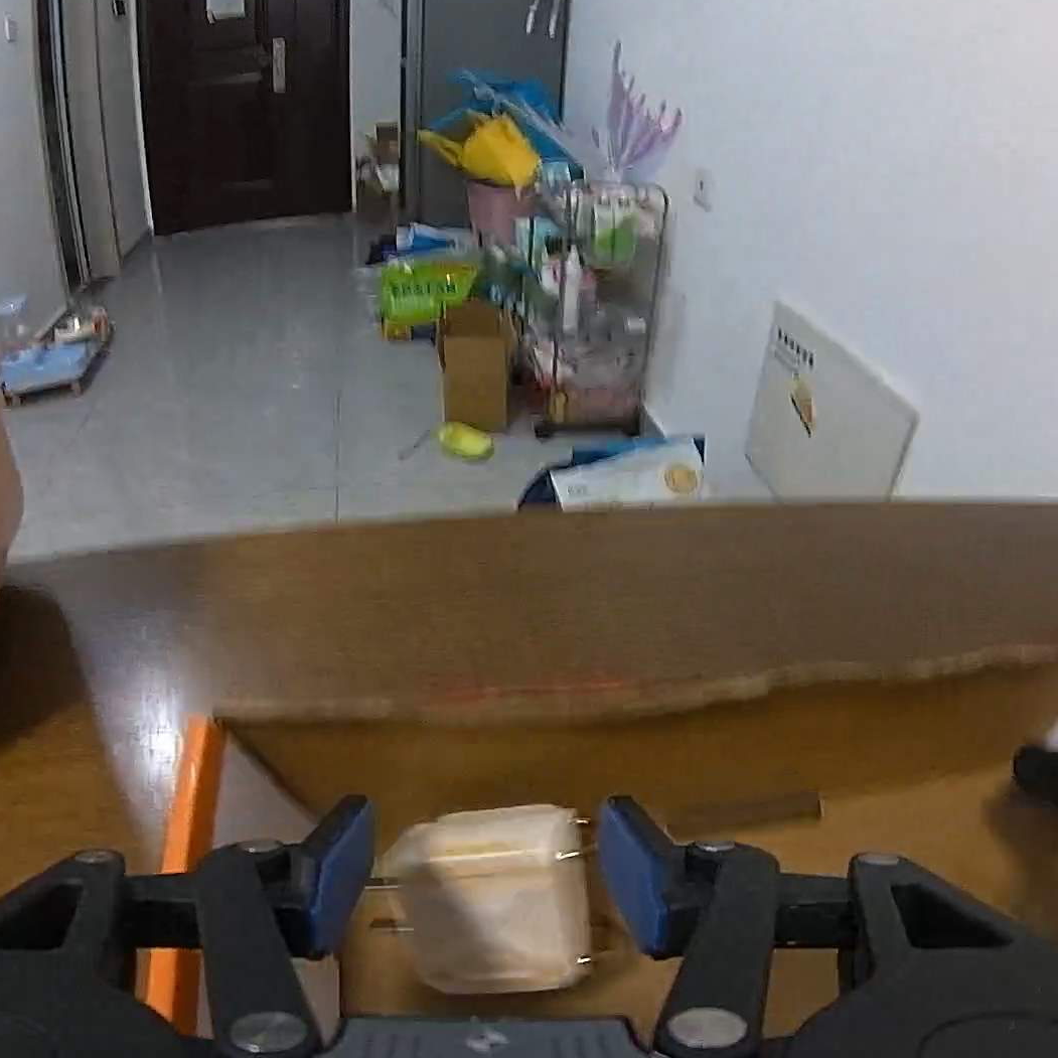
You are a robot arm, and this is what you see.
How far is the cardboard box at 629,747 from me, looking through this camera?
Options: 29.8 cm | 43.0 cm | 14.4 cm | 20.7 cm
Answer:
20.7 cm
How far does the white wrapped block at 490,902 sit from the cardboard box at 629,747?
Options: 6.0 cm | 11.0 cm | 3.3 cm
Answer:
6.0 cm
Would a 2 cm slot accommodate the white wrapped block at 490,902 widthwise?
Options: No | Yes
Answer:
No
